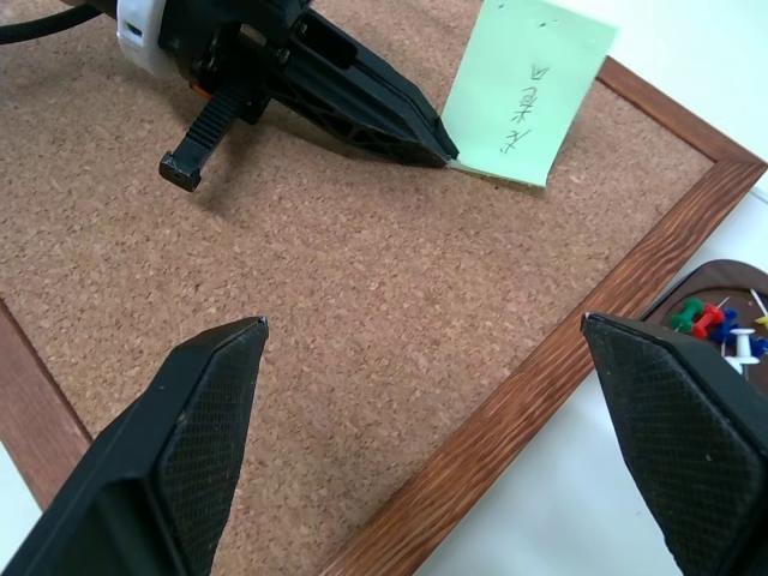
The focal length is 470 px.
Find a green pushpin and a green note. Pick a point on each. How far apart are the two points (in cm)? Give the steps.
Green pushpin: at (681, 321), depth ≈ 17.1 cm
Green note: at (534, 54), depth ≈ 18.2 cm
Gap across the image ≈ 11.4 cm
Depth gap = 18.2 − 17.1 = 1.1 cm
Distance = √(gap across the image² + depth gap²) = √(11.4² + 1.1²) = 11.5 cm
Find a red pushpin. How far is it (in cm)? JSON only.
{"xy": [713, 317], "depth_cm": 17.2}
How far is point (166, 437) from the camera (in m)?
0.061
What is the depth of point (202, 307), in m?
0.155
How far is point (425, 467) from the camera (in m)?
0.139
